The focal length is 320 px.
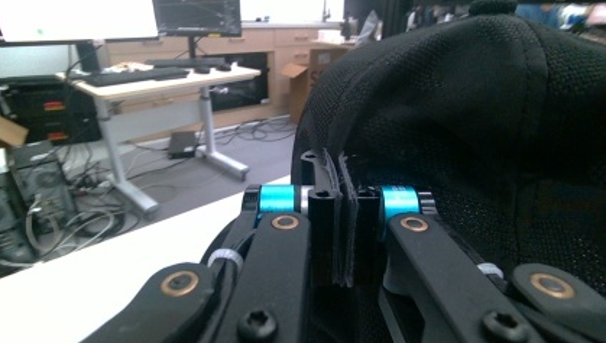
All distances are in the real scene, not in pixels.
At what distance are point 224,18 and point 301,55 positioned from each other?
3.727 ft

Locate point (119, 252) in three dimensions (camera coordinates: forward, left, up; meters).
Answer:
(0.415, 0.244, -0.108)

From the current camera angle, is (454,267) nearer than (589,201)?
Yes

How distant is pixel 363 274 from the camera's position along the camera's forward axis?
0.095 meters

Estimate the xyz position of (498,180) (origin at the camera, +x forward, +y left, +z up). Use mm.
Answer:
(130, -81, -4)

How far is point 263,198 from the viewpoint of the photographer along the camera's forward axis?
3.67 inches

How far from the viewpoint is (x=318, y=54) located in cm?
241.0

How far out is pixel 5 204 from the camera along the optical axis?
1.170 m

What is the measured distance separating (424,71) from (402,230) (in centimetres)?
6.7

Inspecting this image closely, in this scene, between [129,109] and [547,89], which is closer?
[547,89]

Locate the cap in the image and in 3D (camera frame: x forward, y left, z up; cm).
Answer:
(475, 122), at (12.6, -7.0, 2.0)

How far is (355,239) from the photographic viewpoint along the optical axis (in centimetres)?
9.1

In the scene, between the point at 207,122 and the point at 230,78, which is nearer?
the point at 230,78

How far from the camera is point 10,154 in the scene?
1344 millimetres

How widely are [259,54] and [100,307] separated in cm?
255.6

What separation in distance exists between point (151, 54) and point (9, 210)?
50.37 inches

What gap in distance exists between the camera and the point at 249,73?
5.345ft

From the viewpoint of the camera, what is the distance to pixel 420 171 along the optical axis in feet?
0.402
